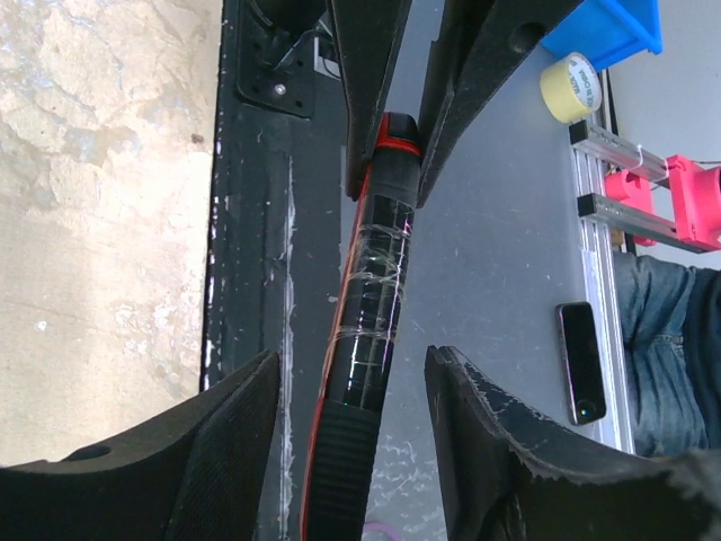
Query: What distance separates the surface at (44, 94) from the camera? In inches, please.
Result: It's roughly 12.8 inches from the lens.
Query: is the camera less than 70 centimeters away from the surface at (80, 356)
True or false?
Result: true
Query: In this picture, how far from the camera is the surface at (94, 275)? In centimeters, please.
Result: The depth is 32.4 centimeters.
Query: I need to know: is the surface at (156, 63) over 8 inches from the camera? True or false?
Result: true
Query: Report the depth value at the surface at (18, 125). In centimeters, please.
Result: Roughly 31.5 centimeters.
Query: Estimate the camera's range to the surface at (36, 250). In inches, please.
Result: It's roughly 12.1 inches from the lens.
